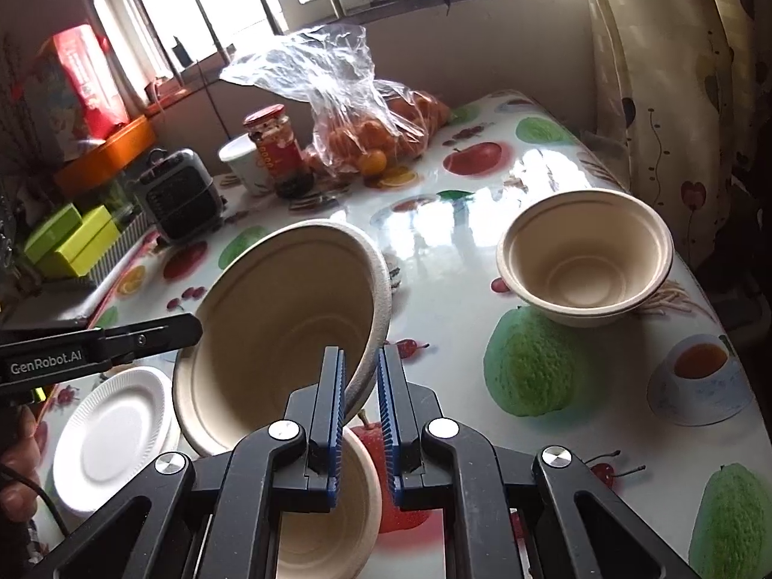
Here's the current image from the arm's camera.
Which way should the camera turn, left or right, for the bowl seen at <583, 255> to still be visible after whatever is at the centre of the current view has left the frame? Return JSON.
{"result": "right"}
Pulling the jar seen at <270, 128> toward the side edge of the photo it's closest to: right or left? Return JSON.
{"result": "left"}
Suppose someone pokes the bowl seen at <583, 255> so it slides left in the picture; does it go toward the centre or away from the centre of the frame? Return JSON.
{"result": "toward the centre"}
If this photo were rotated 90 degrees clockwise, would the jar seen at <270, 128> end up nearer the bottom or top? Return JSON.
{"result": "top"}
